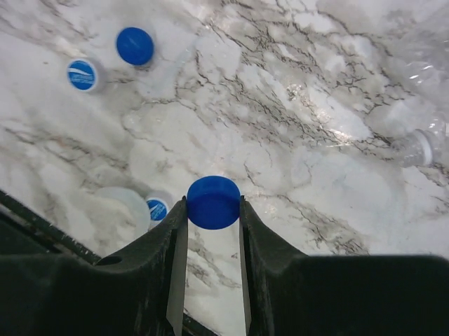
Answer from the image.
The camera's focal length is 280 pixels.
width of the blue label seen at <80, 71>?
I'd put it at 1.0 inches.
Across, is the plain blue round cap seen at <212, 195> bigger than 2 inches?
no
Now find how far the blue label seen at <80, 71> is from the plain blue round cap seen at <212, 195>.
Looks like 7.2 inches.
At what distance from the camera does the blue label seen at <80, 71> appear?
The camera is 9.3 inches from the blue label seen at <80, 71>.
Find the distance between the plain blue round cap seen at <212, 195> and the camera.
I'd say 5.5 inches.
